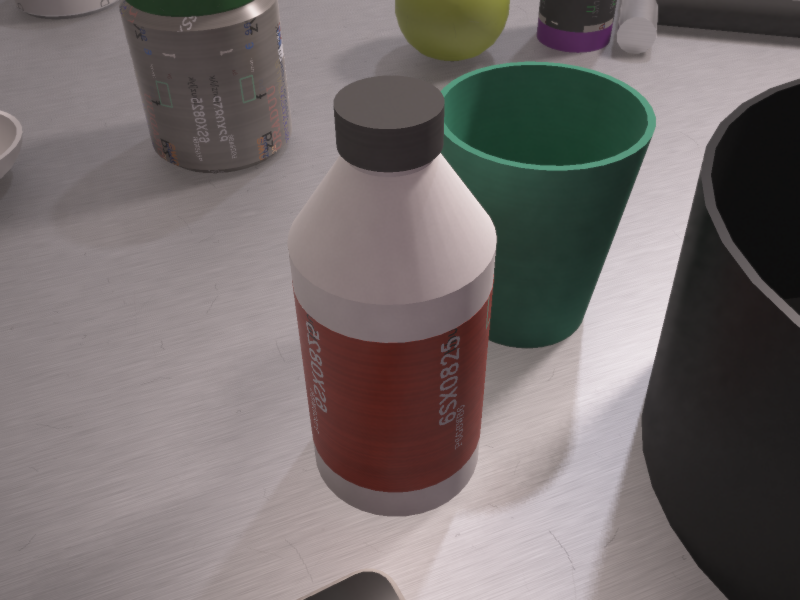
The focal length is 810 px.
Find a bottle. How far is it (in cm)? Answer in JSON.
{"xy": [393, 304], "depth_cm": 22.5}
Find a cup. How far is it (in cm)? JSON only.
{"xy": [540, 202], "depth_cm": 29.2}
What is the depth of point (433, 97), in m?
0.22
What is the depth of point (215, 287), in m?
0.39
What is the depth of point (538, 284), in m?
0.33
